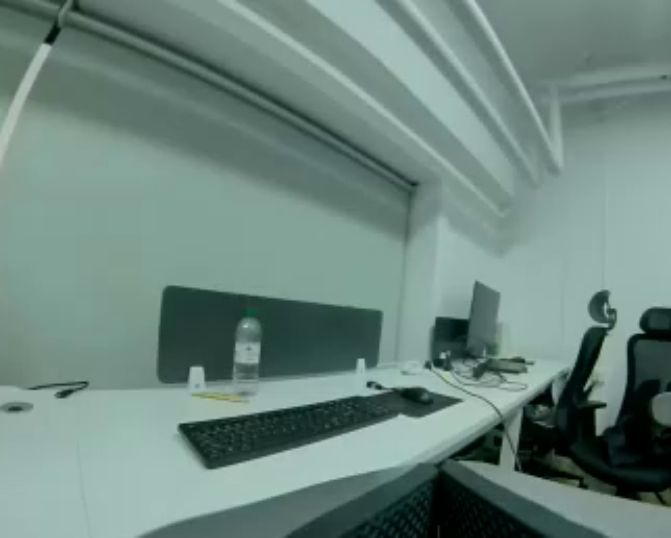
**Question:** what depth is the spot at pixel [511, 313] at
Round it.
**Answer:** 210 centimeters

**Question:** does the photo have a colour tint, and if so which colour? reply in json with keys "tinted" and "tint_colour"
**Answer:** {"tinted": true, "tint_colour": "green"}

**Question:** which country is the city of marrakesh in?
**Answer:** marrakesh is in morocco.

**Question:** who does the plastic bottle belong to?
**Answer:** can't tell from the photo

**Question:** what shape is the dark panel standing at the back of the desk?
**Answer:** a wide rectangle with rounded corners

